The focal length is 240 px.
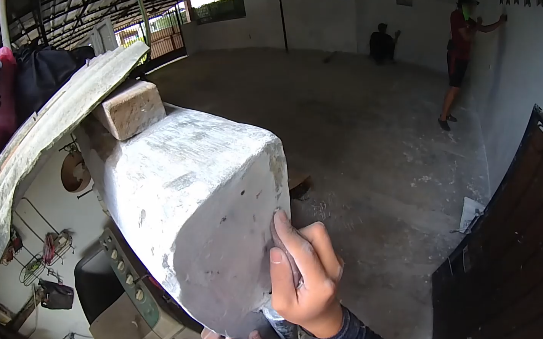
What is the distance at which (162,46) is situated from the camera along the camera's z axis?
659.1 cm

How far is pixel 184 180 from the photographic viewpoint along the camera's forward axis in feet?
0.472

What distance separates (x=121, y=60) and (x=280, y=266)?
277 millimetres

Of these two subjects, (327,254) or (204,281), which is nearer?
(204,281)

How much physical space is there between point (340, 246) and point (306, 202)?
0.461 metres

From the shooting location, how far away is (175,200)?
137mm

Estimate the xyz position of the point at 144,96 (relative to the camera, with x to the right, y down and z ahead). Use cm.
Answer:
(-12.4, -7.1, 19.7)

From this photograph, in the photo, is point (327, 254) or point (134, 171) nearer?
point (134, 171)

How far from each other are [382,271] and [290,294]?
1.557m

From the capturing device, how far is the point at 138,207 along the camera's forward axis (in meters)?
0.141

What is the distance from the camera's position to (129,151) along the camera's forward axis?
0.188 meters

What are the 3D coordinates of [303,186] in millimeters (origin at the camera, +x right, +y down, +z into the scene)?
(267, 144, 1961)

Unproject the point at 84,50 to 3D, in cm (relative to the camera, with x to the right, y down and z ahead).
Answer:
(-49.4, -30.8, 41.0)

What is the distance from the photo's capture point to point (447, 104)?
2.267m

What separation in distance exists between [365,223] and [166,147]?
170.7 cm

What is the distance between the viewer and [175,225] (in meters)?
0.131

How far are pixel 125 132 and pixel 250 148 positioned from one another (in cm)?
13.3

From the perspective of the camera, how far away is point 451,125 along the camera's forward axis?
93.86 inches

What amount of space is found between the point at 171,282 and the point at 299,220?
64.60 inches

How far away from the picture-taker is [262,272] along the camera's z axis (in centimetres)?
23.8
